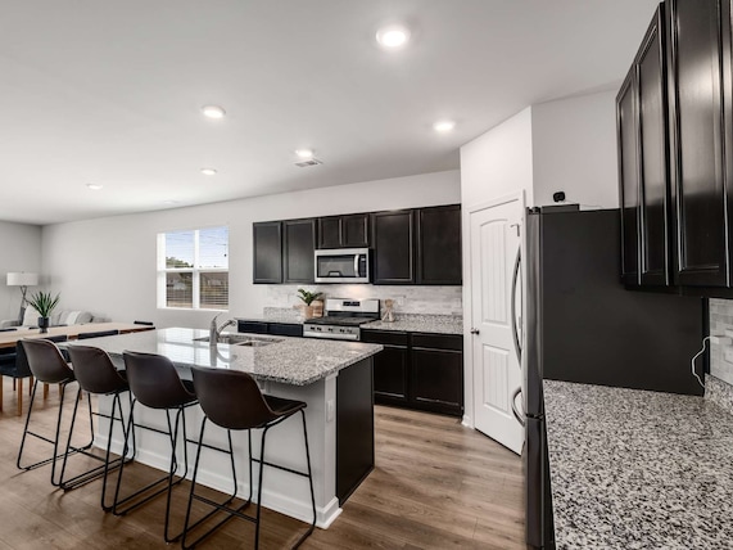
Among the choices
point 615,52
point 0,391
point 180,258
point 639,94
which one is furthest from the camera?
point 180,258

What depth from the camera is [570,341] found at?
179 centimetres

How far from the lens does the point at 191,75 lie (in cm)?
228

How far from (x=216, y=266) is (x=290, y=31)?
4.76m

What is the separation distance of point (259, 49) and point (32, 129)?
2301 mm

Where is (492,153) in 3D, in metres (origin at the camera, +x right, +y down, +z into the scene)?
(1.04, -1.01, 3.20)

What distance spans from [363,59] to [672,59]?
1.49 m

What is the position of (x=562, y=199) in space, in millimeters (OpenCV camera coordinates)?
(1297, -497, 2562)

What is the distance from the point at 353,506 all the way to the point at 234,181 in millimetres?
3854

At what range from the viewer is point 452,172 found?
435cm

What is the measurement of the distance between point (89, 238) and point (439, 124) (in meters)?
7.35

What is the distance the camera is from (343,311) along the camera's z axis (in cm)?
484

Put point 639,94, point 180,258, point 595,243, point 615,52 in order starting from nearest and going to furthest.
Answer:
point 639,94, point 595,243, point 615,52, point 180,258

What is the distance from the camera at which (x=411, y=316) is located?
178 inches

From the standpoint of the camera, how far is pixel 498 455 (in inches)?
116

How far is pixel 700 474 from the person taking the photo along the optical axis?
95cm

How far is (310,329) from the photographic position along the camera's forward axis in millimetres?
4422

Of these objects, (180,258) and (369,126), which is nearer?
(369,126)

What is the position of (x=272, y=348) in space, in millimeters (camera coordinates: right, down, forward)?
(-636, 499, 2588)

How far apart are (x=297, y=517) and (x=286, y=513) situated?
7cm

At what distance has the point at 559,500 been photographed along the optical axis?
0.85 metres

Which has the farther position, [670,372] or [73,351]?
[73,351]

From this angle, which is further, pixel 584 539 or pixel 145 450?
pixel 145 450
